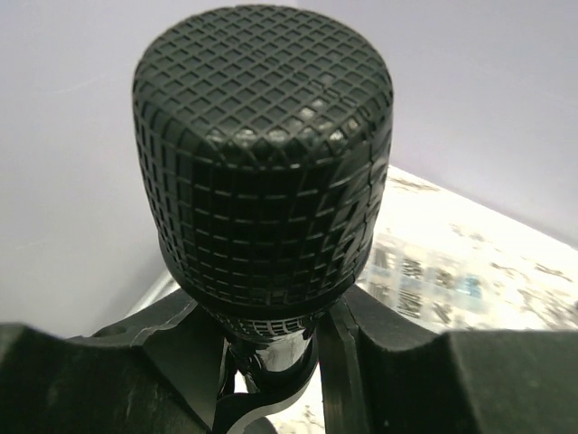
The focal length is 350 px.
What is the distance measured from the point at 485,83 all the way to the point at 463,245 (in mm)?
275

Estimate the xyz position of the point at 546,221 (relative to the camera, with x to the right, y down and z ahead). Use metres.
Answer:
(0.486, 0.000, 0.665)

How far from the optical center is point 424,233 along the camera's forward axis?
0.64m

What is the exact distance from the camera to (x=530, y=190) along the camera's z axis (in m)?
0.64

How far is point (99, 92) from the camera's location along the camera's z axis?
310 mm

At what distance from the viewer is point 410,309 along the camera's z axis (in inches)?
21.43

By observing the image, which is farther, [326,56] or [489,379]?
[326,56]

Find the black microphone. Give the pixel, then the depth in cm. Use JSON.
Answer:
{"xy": [264, 155], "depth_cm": 5.2}

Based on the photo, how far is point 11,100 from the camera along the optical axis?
247 millimetres

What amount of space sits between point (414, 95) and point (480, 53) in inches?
4.61

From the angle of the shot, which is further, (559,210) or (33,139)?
(559,210)

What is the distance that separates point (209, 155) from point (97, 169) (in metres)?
0.35

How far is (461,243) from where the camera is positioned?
64.1cm

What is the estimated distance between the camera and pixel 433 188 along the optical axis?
2.355 ft

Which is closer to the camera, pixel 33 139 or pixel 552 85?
pixel 33 139

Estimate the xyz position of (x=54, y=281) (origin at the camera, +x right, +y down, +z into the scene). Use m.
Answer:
(-0.244, 0.062, 0.360)

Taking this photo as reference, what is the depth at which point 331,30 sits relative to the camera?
71 millimetres

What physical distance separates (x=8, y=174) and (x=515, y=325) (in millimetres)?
673
